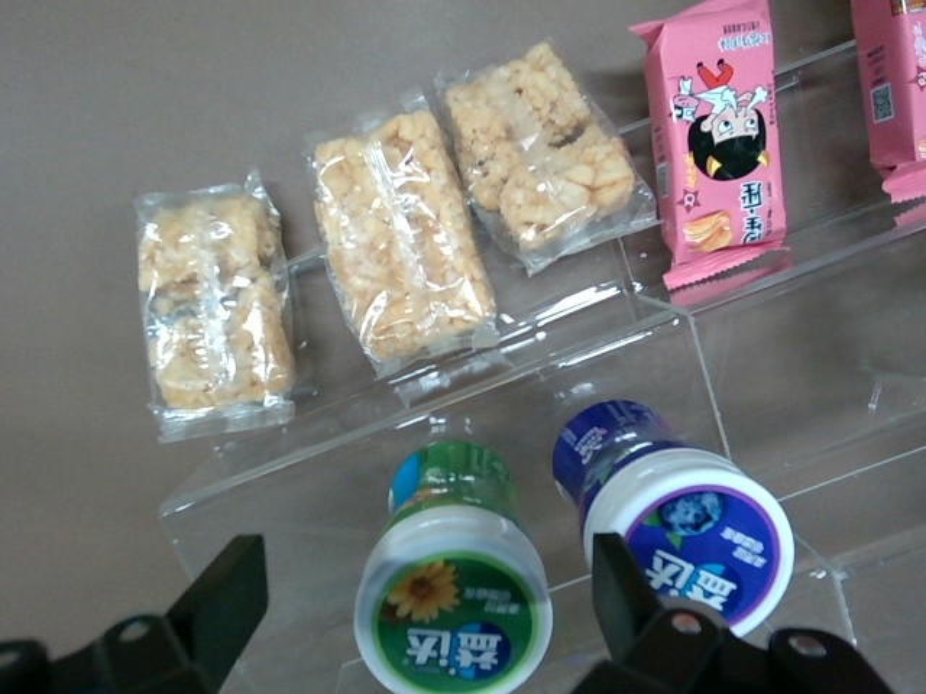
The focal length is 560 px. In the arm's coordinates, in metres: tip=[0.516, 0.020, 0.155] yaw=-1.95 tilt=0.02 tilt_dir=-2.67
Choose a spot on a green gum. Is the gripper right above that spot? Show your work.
Green gum: pixel (453, 573)
Where the gripper would land: (434, 539)
Error right in the picture: about 0.005 m
Error up in the picture: about -0.007 m
Picture right, in the arm's axes = (cos(yaw), sin(yaw)) = (cos(-1.95), sin(-1.95)) = (-0.370, -0.929)
Picture up, in the arm's axes = (-sin(yaw), cos(yaw)) = (0.929, -0.370)
Move = error right * picture right + error up * picture up = 0.005 * (-0.370, -0.929) + (-0.007) * (0.929, -0.370) = (-0.008, -0.002) m
New position = tip + move = (0.516, 0.020) + (-0.008, -0.002) = (0.508, 0.018) m
Length of the move = sqrt((-0.008)^2 + (-0.002)^2) = 0.008 m
Lined up (within 0.02 m)? 0.008 < 0.02, so yes
